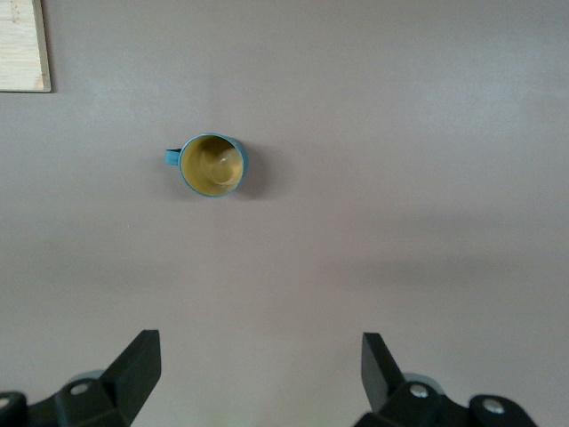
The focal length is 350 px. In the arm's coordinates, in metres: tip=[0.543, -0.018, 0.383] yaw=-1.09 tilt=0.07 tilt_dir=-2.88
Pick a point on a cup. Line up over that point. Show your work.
Cup: at (212, 162)
Spot straight below the gripper: (281, 208)
Offset right in the image ~ -0.102 m
Offset up in the image ~ 0.072 m
Image right, in the arm's axes = (cos(yaw), sin(yaw)) = (cos(-1.09), sin(-1.09)) = (0.462, -0.887)
Image up, in the arm's axes = (-sin(yaw), cos(yaw)) = (0.887, 0.462)
Move = offset right * image right + offset up * image up = -0.102 * (0.462, -0.887) + 0.072 * (0.887, 0.462) = (0.017, 0.124) m
Goal = tip + move = (0.543, -0.018) + (0.017, 0.124) = (0.560, 0.106) m
Distance to move = sqrt(0.017**2 + 0.124**2) = 0.125 m
Lined up before moving (within 0.02 m)? 0.125 >= 0.02, so no
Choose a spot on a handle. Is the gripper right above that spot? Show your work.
Handle: at (172, 155)
Spot straight below the gripper: (281, 208)
Offset right in the image ~ -0.136 m
Offset up in the image ~ 0.085 m
Image right, in the arm's axes = (cos(yaw), sin(yaw)) = (cos(-1.09), sin(-1.09)) = (0.462, -0.887)
Image up, in the arm's axes = (-sin(yaw), cos(yaw)) = (0.887, 0.462)
Move = offset right * image right + offset up * image up = -0.136 * (0.462, -0.887) + 0.085 * (0.887, 0.462) = (0.013, 0.160) m
Goal = tip + move = (0.543, -0.018) + (0.013, 0.160) = (0.556, 0.142) m
Distance to move = sqrt(0.013**2 + 0.160**2) = 0.161 m
Lined up (within 0.02 m)? 0.161 >= 0.02, so no
